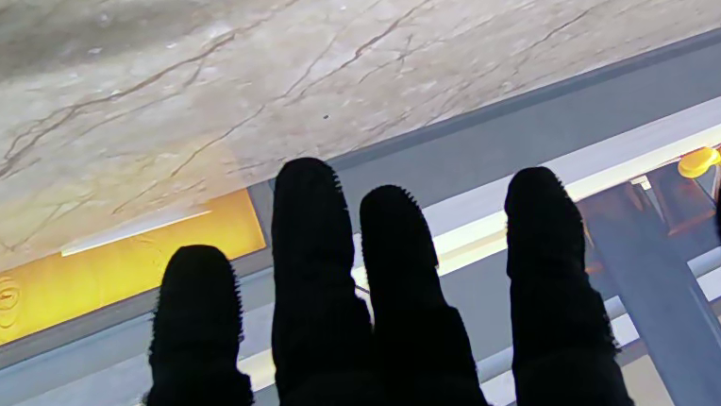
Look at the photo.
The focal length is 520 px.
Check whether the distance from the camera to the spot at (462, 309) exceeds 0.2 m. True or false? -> true
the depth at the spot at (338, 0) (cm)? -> Depth: 25.3 cm.
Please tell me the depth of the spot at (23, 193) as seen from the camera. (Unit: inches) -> Roughly 13.6 in from the viewpoint.
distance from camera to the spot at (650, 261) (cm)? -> Approximately 51.6 cm.
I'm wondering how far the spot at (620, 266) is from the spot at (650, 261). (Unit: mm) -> Approximately 39 mm.
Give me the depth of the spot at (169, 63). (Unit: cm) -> About 26.0 cm.
